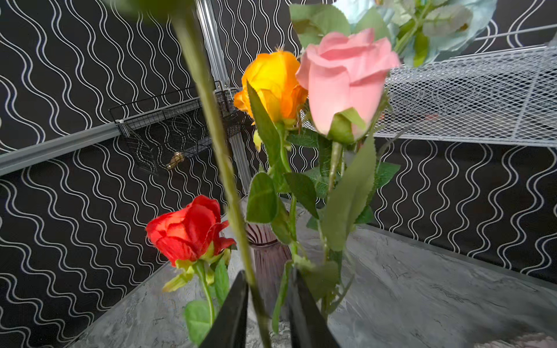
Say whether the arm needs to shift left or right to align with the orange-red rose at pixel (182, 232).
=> Left
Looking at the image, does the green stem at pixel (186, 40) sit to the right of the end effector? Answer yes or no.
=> No
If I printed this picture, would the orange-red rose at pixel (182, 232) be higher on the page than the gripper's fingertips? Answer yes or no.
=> Yes
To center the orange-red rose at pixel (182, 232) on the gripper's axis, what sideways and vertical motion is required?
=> 2.9 inches left, then 1.0 inches down
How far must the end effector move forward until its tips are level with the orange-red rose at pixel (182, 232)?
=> 2.3 inches
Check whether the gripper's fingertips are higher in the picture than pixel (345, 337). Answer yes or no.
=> Yes
